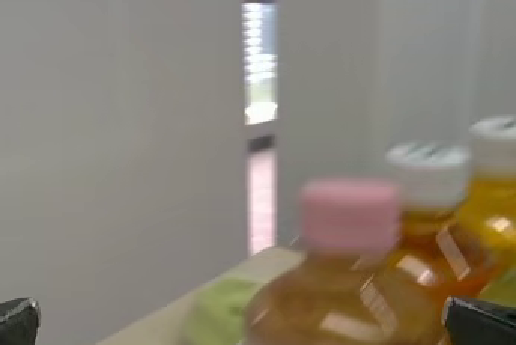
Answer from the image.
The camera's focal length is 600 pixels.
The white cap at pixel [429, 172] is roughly 2.8 cm across.
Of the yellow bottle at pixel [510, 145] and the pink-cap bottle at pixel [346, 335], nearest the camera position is the pink-cap bottle.
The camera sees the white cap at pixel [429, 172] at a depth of 20.8 cm.
